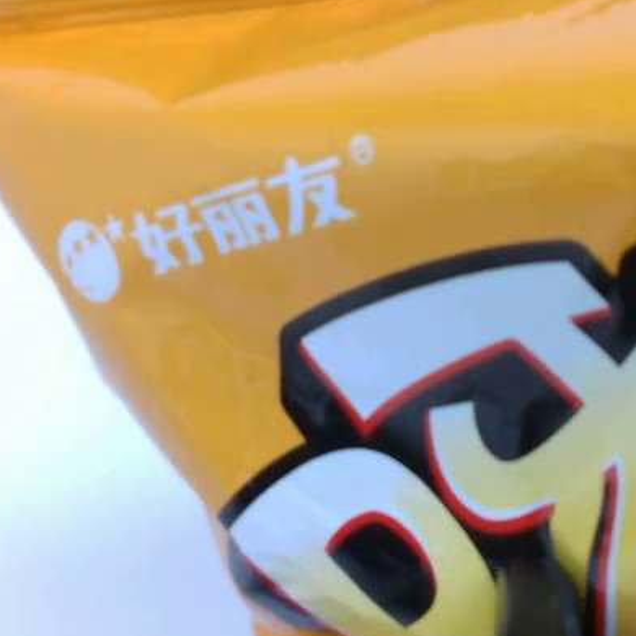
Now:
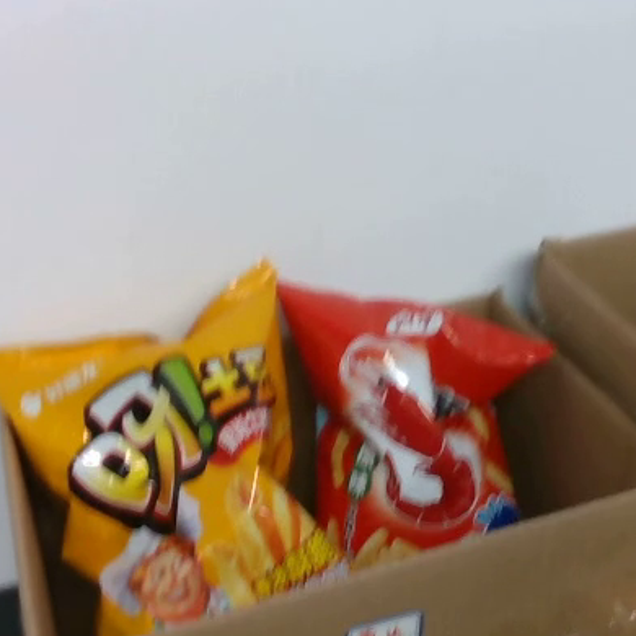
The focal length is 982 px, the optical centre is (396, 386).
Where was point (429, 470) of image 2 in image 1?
out of view
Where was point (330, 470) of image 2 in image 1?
out of view
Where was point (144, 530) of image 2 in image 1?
out of view
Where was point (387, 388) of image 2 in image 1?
out of view
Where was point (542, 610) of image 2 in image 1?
out of view
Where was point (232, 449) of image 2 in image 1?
out of view
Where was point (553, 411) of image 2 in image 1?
out of view
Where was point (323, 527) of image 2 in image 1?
out of view
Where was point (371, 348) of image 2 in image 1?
out of view
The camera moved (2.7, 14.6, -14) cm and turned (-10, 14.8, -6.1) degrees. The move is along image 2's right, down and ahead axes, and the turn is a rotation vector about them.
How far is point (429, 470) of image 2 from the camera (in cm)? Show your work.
In image 1: out of view, so can't triangulate
Depth by eye ≈ 55.2 cm
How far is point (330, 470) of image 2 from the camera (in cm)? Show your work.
In image 1: out of view, so can't triangulate
Depth by eye ≈ 59.0 cm
